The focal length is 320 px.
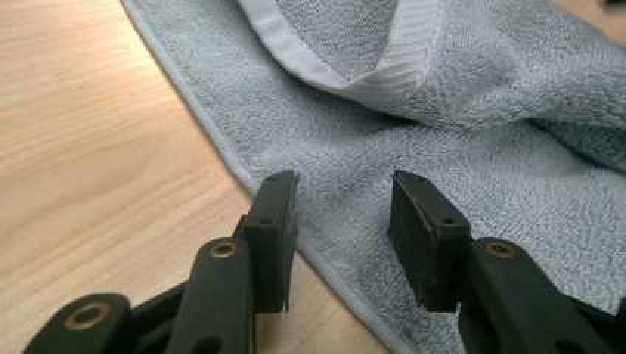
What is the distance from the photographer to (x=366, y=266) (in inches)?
3.72

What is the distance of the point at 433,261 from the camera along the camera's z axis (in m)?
0.072

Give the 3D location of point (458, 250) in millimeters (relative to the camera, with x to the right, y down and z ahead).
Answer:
(32, 16, 70)

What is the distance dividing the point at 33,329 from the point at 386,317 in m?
0.097

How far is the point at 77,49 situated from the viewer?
0.143 meters

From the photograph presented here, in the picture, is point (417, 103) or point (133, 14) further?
point (133, 14)

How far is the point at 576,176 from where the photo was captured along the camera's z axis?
0.151 meters

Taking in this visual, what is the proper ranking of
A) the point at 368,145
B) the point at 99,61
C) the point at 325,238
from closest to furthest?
the point at 325,238
the point at 368,145
the point at 99,61

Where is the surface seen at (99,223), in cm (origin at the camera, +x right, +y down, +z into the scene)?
(-7.1, 1.5, 10.6)

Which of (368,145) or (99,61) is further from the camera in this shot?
(99,61)

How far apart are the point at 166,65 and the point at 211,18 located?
40 mm

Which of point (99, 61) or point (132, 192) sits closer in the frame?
point (132, 192)

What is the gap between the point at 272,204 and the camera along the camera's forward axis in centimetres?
8.0

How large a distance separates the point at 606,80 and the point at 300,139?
0.436 ft

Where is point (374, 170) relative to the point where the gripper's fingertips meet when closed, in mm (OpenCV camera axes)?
(13, -10, 3)

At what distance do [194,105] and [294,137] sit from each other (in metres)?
0.046

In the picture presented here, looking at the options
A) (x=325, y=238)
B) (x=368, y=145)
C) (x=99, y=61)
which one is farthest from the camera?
(x=99, y=61)

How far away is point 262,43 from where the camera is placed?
16.1 cm

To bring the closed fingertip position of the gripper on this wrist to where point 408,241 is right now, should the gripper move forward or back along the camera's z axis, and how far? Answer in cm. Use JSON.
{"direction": "back", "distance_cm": 2.8}

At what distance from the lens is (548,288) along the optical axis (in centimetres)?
5.6

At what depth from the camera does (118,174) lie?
11.6 cm

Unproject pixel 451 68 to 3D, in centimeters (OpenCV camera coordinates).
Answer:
(4.9, -3.9, 11.4)

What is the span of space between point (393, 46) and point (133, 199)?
0.340 ft

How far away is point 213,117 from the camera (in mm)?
124

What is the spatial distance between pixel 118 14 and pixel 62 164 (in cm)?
9.1

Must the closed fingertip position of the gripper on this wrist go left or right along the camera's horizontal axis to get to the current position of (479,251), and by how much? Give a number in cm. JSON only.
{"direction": "right", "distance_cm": 2.4}

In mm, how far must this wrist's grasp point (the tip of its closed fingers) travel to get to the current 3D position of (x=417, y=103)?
45
